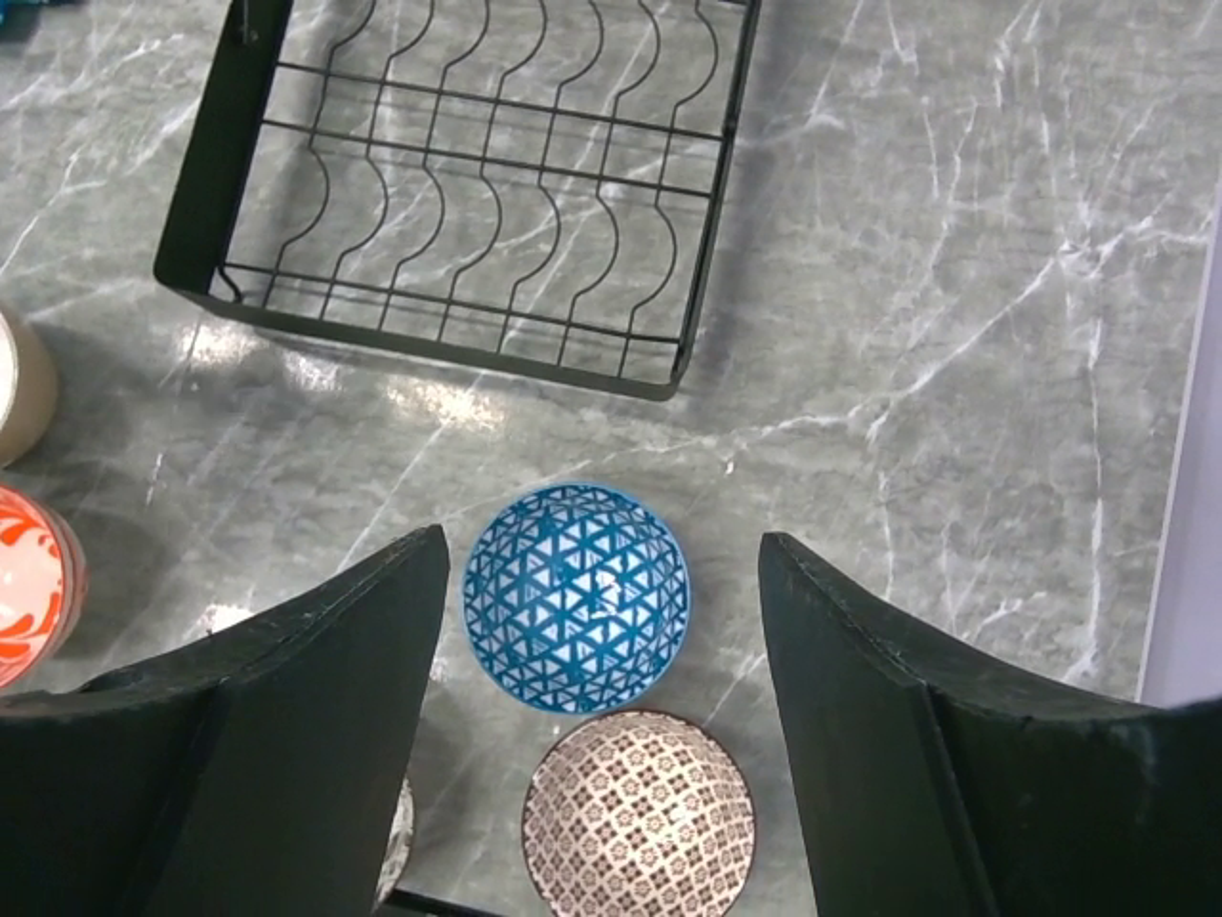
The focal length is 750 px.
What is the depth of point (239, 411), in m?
0.455
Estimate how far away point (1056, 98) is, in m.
0.470
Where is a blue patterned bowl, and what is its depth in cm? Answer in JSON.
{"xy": [575, 583], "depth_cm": 43.4}
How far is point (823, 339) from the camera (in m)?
0.456
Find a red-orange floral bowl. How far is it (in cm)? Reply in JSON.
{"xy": [35, 629], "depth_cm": 42.5}
